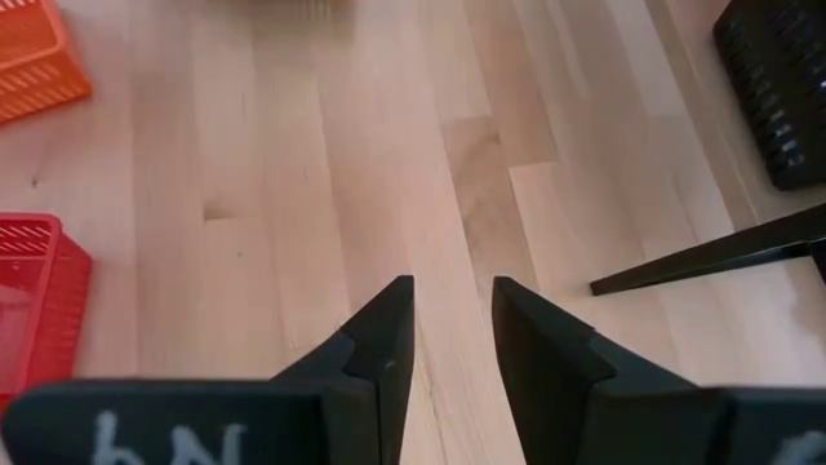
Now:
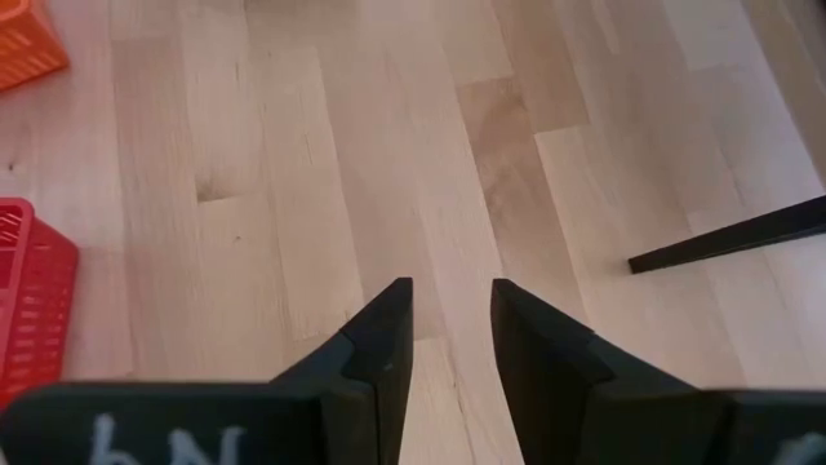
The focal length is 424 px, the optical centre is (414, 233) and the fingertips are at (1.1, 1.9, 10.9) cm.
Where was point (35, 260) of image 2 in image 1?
[58, 269]
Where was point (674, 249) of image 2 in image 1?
[630, 274]
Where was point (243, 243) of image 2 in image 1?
[243, 259]
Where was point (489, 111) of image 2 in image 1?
[469, 146]
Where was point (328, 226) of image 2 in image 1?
[321, 246]
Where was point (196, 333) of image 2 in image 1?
[197, 340]
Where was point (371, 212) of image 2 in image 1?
[359, 234]
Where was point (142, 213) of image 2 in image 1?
[152, 230]
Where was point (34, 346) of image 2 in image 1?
[52, 348]
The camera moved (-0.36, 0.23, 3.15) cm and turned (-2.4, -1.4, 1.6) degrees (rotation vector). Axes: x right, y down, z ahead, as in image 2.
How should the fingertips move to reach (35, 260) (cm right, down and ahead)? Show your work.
In image 1: (58, 269)
Lens distortion: small
Without the rotation = (58, 269) rotated by (2.4, 1.4, -1.6) degrees = (77, 260)
Shift in x = 77 − 35 = 42 px
Pixels from centre = 77 − 414 = -337 px
Depth = (focal length × move right − pixels from centre × move ahead) ÷ shift = (424 × (-0.36) − (-337) × 3.15) ÷ 42 = (-152.64 − (-1061.55)) ÷ 42 = 908.91 ÷ 42 = 21.6 cm
Right of the camera ≈ -19.6 cm
Down from the camera ≈ 1.4 cm
Offset = (right, down, depth) − fingertips = (-19.6, 1.4, 21.6) − (1.1, 1.9, 10.9) = (-20.7, -0.5, 10.7) cm
Is that point where the fingertips would close? no
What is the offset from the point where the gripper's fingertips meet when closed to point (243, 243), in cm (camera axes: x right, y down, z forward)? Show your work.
In image 1: (243, 259)
Lens distortion: small
Without the rotation = (243, 259) rotated by (2.4, 1.4, -1.6) degrees = (256, 246)
Shift in x = 256 − 243 = 13 px
Pixels from centre = 256 − 414 = -158 px
Depth = (focal length × move right − pixels from centre × move ahead) ÷ shift = (424 × (-0.36) − (-158) × 3.15) ÷ 13 = (-152.64 − (-497.7)) ÷ 13 = 345.06 ÷ 13 = 26.5 cm
Right of the camera = (x − centre x) × depth ÷ focal length = (243 − 414) × 26.5 ÷ 424 = -10.7 cm
Down from the camera = (y − centre y) × depth ÷ focal length = (243 − 233) × 26.5 ÷ 424 = 0.6 cm
Offset = (right, down, depth) − fingertips = (-10.7, 0.6, 26.5) − (1.1, 1.9, 10.9) = (-11.8, -1.3, 15.6) cm
Is that point where the fingertips would close? no
